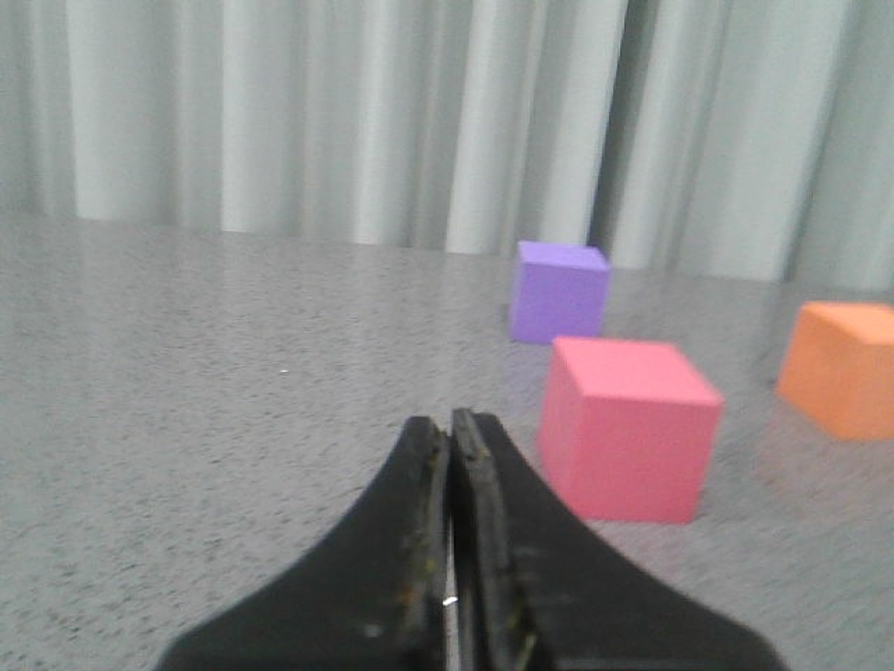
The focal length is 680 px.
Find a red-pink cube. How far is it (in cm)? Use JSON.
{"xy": [632, 415], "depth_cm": 29.0}
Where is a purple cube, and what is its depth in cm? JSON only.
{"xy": [560, 292], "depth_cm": 48.1}
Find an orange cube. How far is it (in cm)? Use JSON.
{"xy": [836, 376], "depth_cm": 40.9}
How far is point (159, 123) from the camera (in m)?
0.712
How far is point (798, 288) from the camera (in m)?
0.707
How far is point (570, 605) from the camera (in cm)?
6.0
